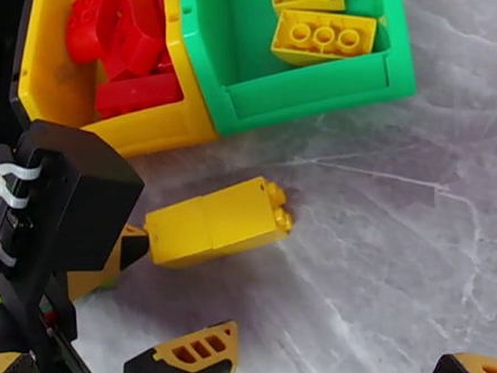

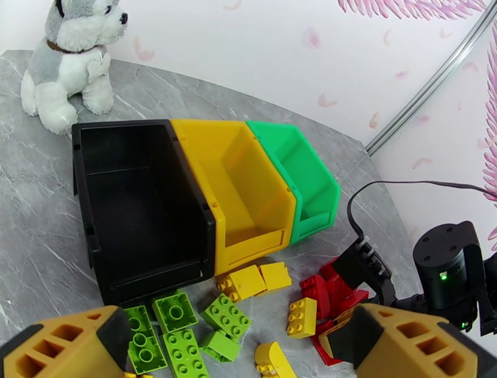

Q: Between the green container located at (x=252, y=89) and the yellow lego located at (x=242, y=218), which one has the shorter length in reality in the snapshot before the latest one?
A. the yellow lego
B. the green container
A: A. the yellow lego
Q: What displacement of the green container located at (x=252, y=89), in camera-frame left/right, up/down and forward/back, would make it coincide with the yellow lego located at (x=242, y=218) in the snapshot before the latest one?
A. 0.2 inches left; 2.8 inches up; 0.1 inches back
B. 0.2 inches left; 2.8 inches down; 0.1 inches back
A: B. 0.2 inches left; 2.8 inches down; 0.1 inches back
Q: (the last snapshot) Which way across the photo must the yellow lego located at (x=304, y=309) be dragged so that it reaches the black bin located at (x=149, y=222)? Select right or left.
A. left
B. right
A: A. left
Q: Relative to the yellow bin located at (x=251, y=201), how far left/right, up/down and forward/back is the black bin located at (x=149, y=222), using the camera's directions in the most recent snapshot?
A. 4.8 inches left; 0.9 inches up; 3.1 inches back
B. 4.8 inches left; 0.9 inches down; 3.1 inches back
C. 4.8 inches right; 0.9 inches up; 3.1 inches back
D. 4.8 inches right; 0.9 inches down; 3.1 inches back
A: B. 4.8 inches left; 0.9 inches down; 3.1 inches back
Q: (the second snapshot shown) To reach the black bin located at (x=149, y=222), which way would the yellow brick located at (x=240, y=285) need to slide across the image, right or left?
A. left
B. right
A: A. left
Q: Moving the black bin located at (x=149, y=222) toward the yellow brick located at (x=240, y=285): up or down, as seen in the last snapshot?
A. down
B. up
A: A. down
